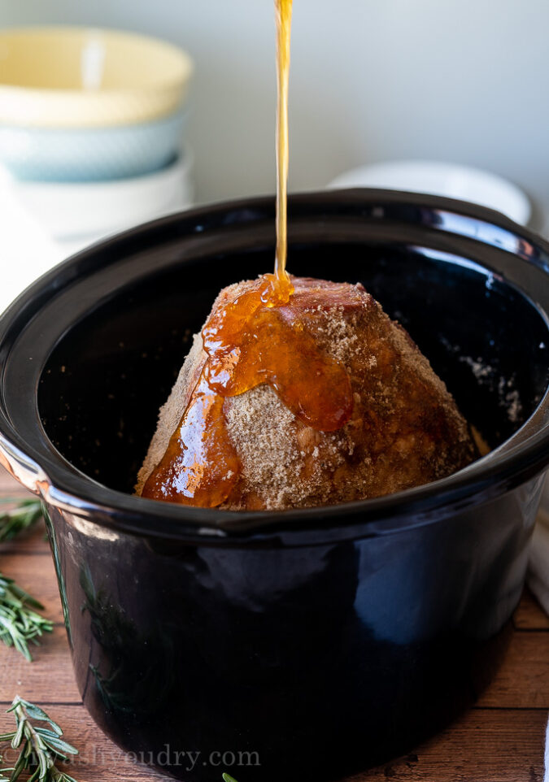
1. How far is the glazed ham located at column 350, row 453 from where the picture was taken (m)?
Estimated at 0.673 m.
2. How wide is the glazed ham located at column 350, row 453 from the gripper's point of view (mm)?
155 mm or so.
